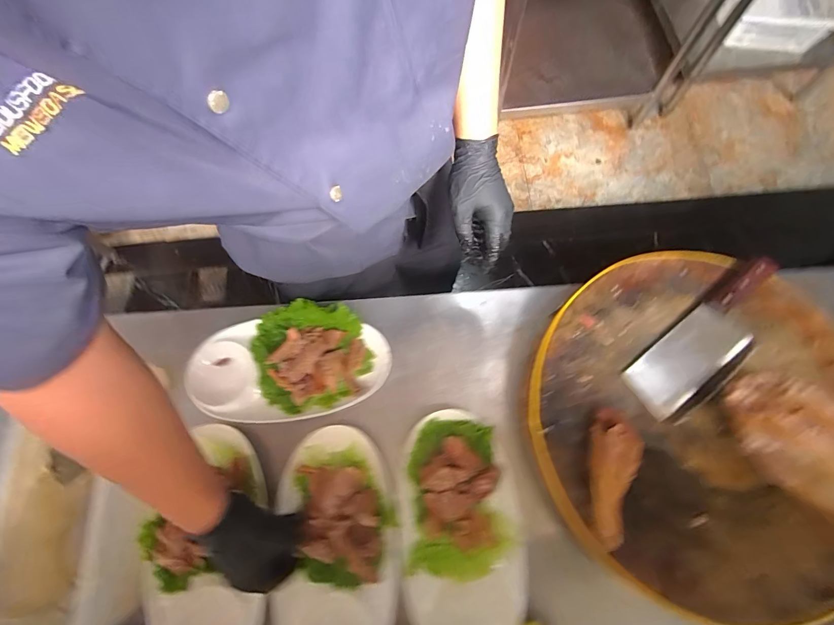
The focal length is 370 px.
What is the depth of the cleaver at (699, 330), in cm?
52.0
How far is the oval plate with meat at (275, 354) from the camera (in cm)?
58.6
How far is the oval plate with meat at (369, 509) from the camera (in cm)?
50.2
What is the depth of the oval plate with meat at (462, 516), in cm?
51.2
